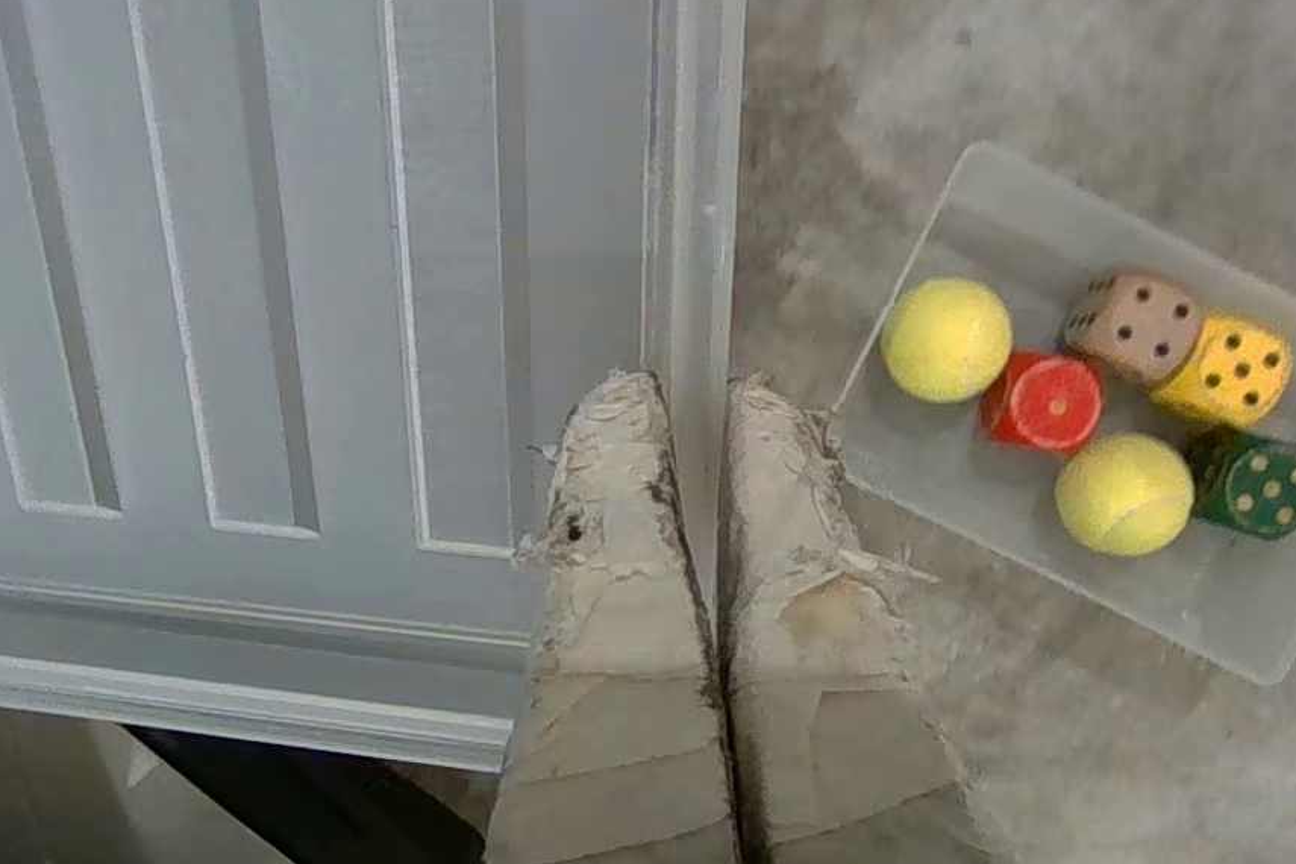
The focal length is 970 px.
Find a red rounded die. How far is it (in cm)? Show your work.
Position in the image: (1045, 393)
Opposite edges: (988, 389), (1101, 413)
Apparent size = √((1101 - 988)² + (413 - 389)²) = 116 px
Real size ≈ 5.8 cm
Distance = focal length × real size / apparent size = 970 × 5.8 / 116 = 48.5 cm
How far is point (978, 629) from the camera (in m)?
0.567
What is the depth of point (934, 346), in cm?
49.6
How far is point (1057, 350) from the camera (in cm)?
54.8
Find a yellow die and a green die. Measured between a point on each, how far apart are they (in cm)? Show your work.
Yellow die: at (1227, 385), depth ≈ 49.7 cm
Green die: at (1252, 469), depth ≈ 49.8 cm
Gap in the image plane ≈ 4.5 cm
Depth gap = 49.8 - 49.7 = 0.1 cm
Straight-line distance = √(gap in the image plane² + depth gap²) = √(4.5² + 0.1²) = 4.5 cm
